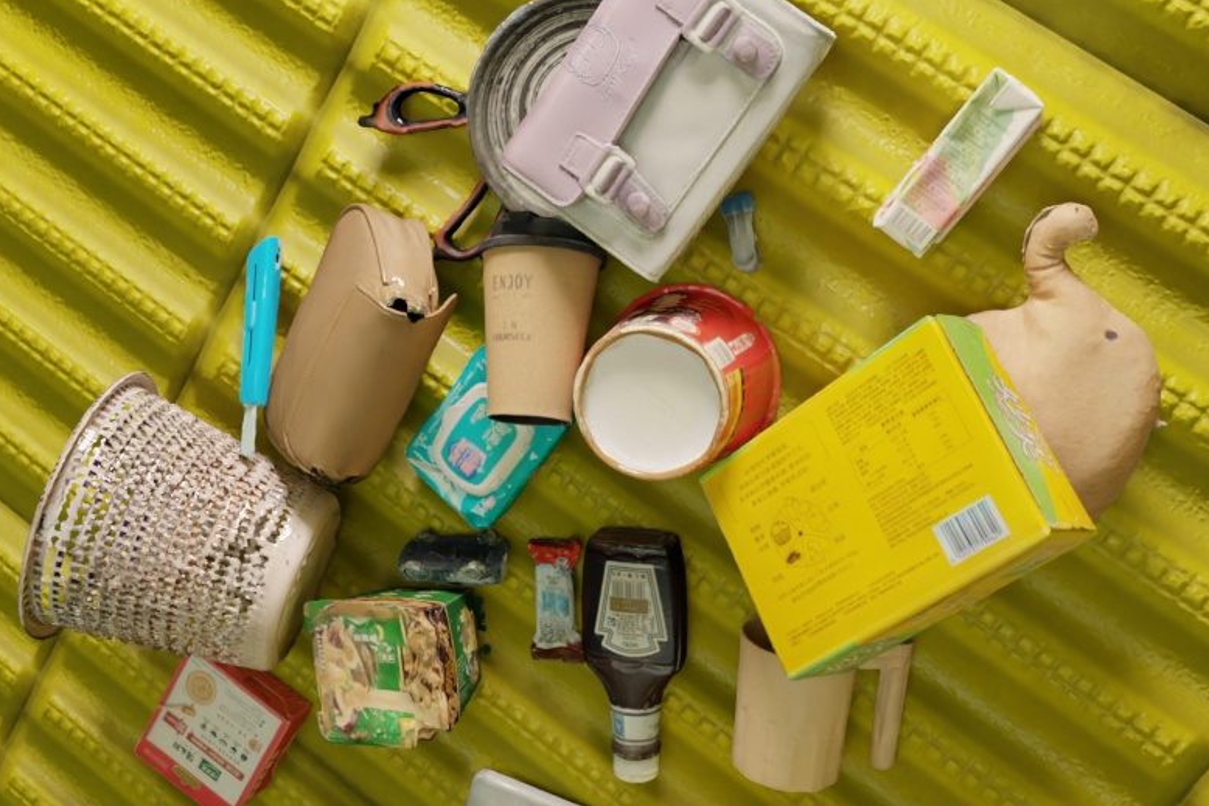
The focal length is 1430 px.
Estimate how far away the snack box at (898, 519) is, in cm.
92.0
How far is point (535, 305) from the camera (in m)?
0.972
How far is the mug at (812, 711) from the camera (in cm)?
102.9
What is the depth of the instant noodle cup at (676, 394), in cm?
99.9
